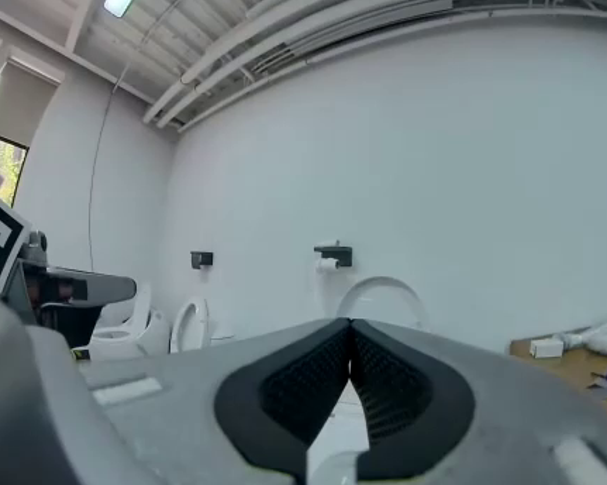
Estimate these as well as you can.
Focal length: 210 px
Along the viewing direction, how far away is the point at (499,147)? Round it. Say it as you would aloud. Answer: Sixty-five centimetres
If I drew a straight line from the point at (473,176) to the distant lid at pixel (380,293), how long would it be? Round it. Say it as you would aloud. Answer: Sixty-seven centimetres
Give an estimate of the distance between the point at (309,238) and the point at (499,147). Round it. Say it as you would aloud. Answer: One hundred eight centimetres
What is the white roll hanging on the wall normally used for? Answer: It is toilet paper, normally used for wiping after using the toilet.
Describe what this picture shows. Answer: A gripper with black fingers is in front of several white toilets with raised seats or lids, set along a plain white wall in a room with exposed pipes on the ceiling.
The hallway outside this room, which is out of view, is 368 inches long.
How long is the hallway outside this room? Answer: The hallway is 368 inches long.
camera distance: the point at (221,305) less than the distant lid at pixel (380,293)? Answer: No
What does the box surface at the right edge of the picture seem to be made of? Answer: It seems to be made of brown cardboard or wood.
